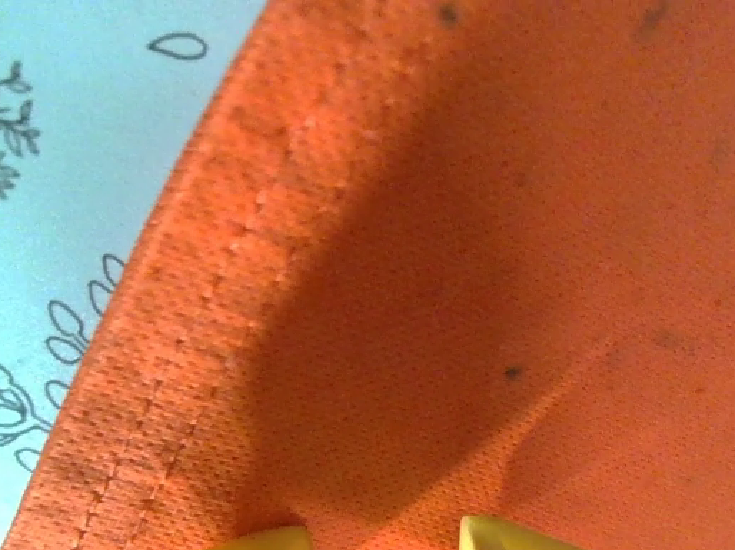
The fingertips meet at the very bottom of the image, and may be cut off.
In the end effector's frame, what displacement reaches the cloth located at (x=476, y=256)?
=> Right: 1.3 centimetres, then up: 4.9 centimetres, then forward: 0.6 centimetres.
